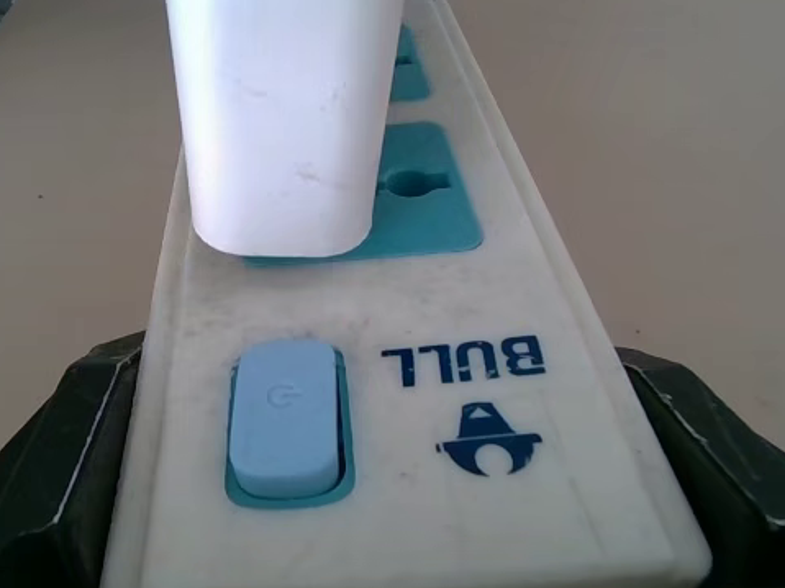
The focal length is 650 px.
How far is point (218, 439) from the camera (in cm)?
7.0
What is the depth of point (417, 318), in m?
0.080
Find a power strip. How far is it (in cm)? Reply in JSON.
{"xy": [453, 392], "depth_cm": 7.3}
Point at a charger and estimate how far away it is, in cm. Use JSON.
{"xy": [281, 79], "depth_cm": 6.9}
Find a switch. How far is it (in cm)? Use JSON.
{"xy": [281, 420], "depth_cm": 6.7}
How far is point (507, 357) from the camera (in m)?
0.075
